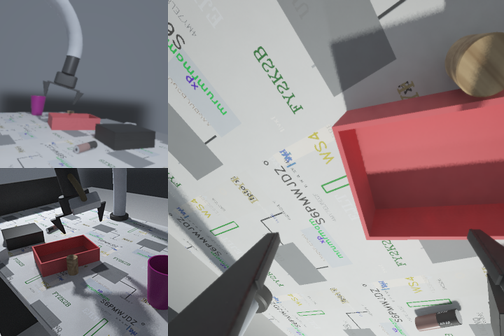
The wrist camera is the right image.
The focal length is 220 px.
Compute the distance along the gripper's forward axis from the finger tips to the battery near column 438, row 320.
Looks like 0.075 m.
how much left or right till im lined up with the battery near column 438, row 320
Roughly 0.104 m right.
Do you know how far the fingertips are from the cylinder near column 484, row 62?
About 0.108 m.
